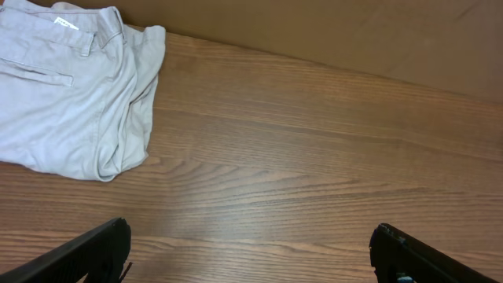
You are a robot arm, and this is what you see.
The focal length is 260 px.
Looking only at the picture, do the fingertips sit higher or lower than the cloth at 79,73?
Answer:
In the picture, the fingertips appear lower than the cloth at 79,73.
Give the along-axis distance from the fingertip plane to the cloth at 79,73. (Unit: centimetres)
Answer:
About 33.5 centimetres along the axis.
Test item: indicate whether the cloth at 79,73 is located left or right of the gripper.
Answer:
Pretty sure it's left.
